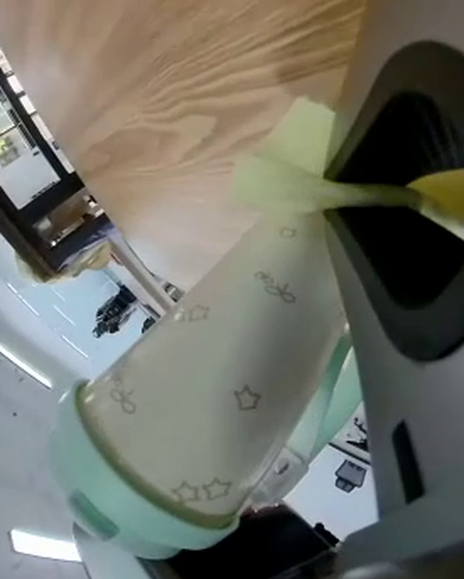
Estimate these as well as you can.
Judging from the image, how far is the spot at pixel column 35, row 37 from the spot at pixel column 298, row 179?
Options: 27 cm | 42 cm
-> 42 cm
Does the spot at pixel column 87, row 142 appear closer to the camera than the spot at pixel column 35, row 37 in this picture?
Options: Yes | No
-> No
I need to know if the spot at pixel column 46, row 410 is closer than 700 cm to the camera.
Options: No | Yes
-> Yes
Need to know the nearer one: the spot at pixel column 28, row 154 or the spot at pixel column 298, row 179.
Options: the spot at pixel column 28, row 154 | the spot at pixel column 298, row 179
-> the spot at pixel column 298, row 179
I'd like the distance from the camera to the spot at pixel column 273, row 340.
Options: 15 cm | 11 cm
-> 11 cm
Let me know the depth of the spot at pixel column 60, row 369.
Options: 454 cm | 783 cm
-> 454 cm
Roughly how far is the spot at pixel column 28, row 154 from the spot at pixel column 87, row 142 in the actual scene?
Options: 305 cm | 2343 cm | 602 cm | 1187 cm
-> 602 cm
